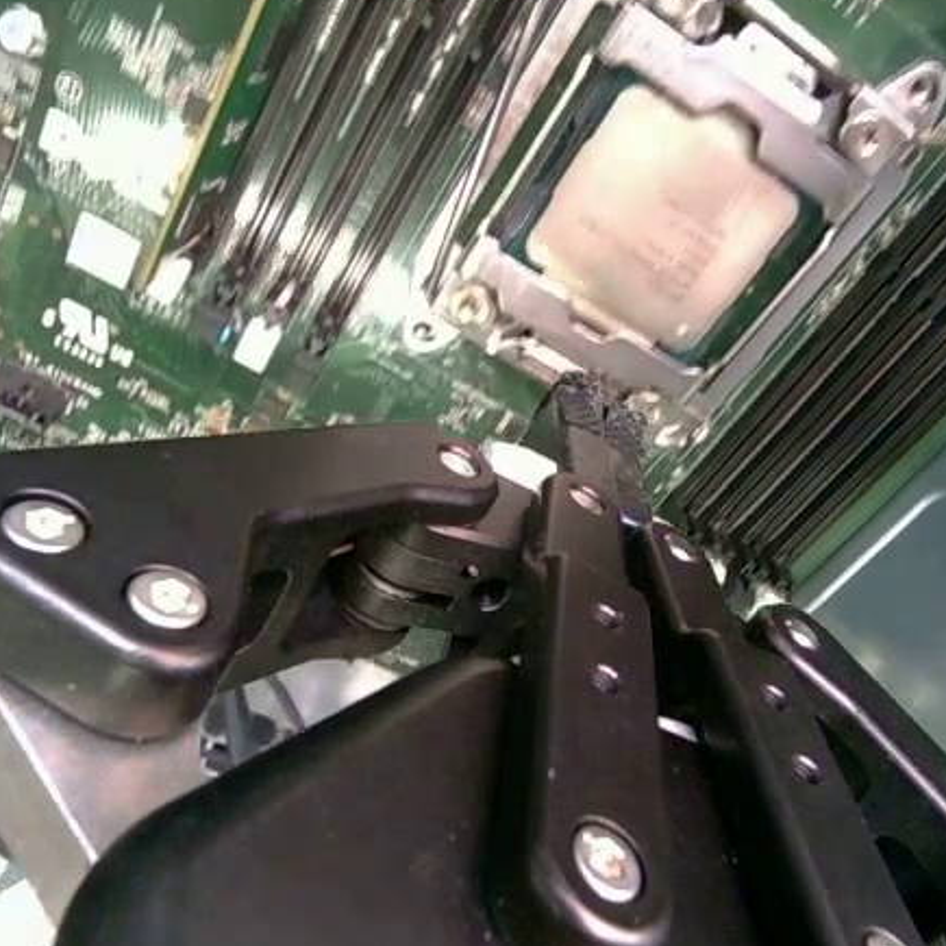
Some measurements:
The camera is separated from the flat square cpu near (688, 192) by 167 mm.
The span of the flat square cpu near (688, 192) from edge to edge is 43 mm.
The actual distance between the thin silver metal cpu cover near (775, 83) and the flat square cpu near (688, 192) is close to 24 mm.
